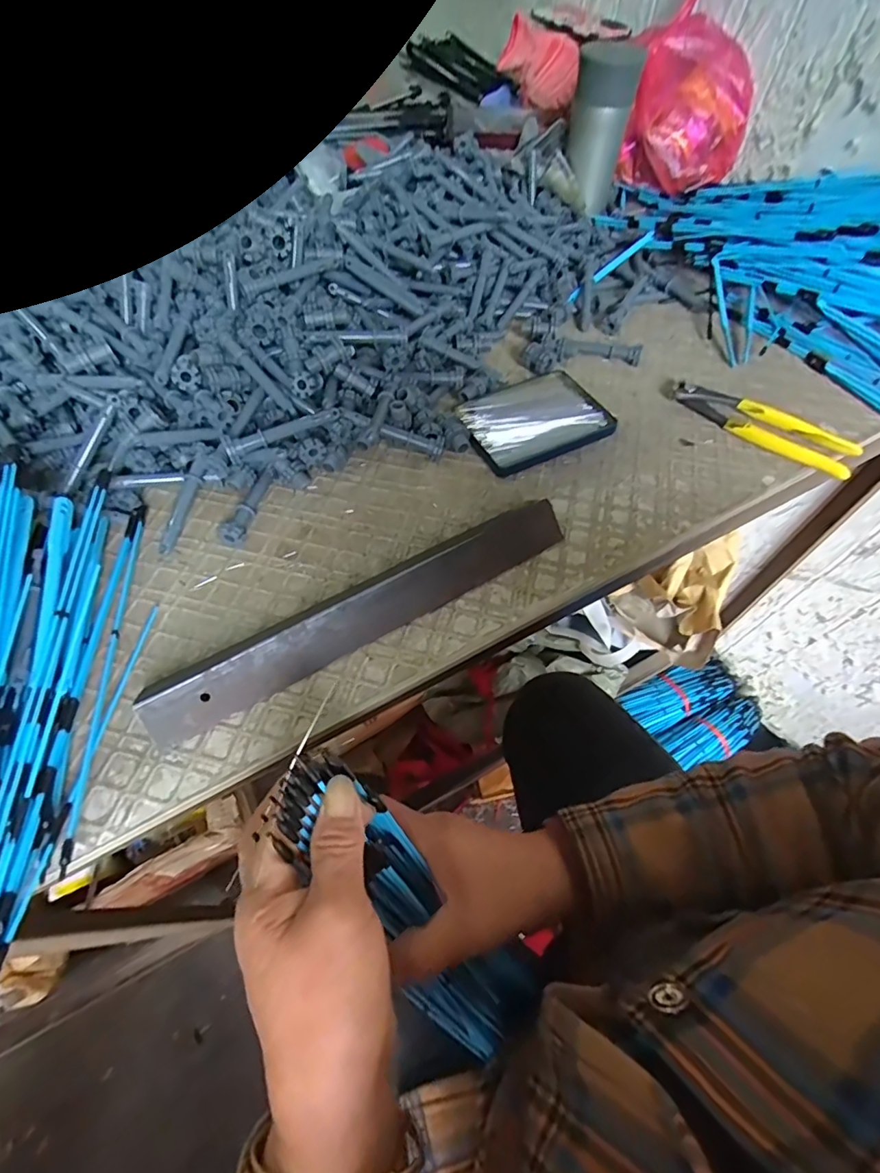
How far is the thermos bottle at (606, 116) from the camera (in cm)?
58.2
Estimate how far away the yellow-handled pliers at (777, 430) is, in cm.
46.1
